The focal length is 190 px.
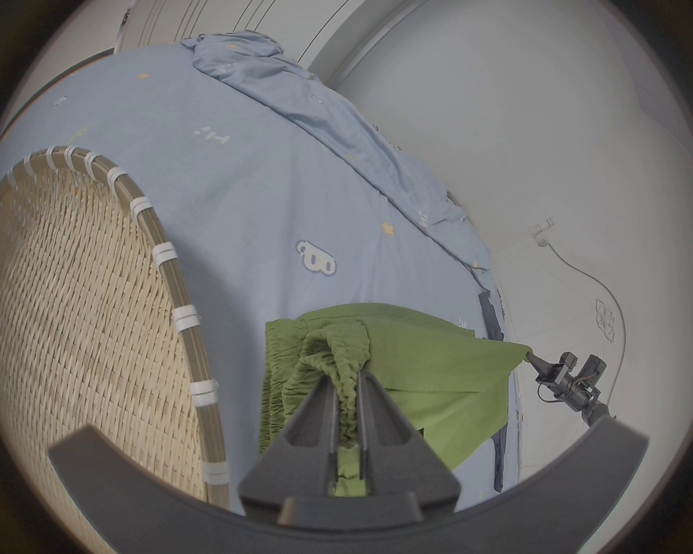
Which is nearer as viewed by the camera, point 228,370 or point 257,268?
point 228,370

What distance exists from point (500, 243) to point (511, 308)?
0.503 metres

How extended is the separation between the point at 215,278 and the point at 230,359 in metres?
0.066

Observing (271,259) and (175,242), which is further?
(271,259)

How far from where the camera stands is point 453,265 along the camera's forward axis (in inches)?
21.30

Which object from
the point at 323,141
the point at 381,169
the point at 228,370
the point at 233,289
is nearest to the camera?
the point at 228,370

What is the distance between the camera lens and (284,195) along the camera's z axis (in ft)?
0.718

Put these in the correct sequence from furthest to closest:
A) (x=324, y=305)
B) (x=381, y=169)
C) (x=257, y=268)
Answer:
(x=381, y=169) > (x=324, y=305) > (x=257, y=268)

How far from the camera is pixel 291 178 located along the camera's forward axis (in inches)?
9.39

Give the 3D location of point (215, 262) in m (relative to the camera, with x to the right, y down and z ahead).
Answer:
(-0.111, -0.012, 0.138)

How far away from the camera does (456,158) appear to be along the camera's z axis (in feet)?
3.736

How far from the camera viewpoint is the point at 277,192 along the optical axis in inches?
8.36

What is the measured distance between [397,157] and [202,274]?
0.487 metres

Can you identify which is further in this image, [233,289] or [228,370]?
[233,289]

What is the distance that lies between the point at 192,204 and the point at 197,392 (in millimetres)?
172

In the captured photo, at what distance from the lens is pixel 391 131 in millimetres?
1106

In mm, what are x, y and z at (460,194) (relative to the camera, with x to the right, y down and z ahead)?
(973, -707, 1361)

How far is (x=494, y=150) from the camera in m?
0.985

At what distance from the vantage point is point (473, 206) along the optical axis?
1.424m

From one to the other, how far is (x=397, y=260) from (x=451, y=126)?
1362 mm

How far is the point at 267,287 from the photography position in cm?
16.1

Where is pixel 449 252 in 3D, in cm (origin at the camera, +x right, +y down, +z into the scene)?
(33.4, -7.9, 55.7)

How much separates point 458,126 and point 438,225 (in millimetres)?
1122
